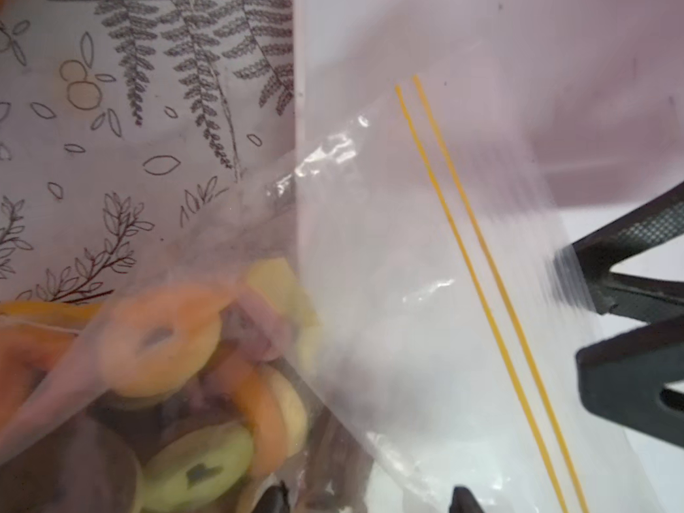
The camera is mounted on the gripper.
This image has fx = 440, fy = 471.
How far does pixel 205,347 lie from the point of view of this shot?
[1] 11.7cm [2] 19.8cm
1
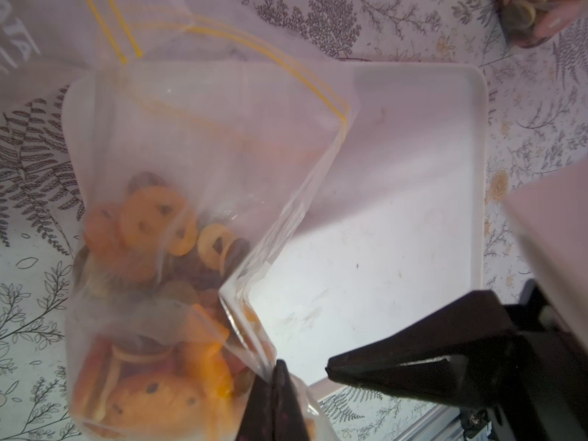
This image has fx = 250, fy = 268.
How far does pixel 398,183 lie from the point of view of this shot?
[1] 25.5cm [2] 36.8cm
1
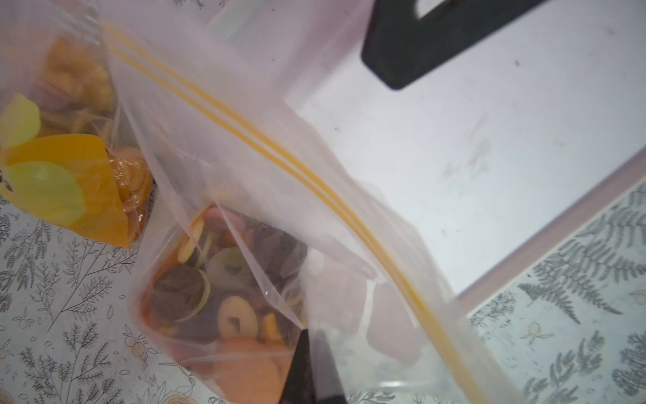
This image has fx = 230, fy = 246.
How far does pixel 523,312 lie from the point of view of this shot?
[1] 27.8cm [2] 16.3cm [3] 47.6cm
2
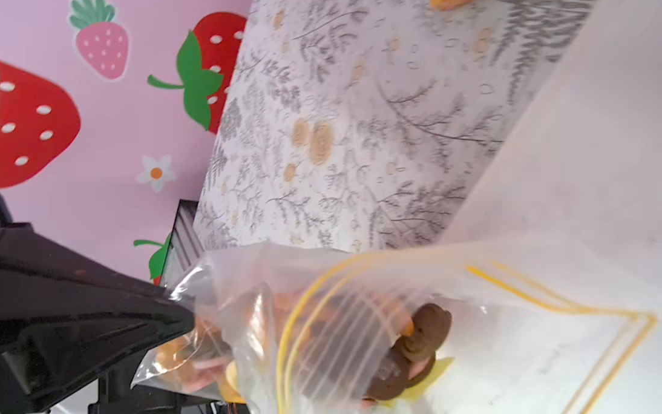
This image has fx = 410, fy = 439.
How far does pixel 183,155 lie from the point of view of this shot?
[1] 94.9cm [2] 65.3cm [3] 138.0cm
2
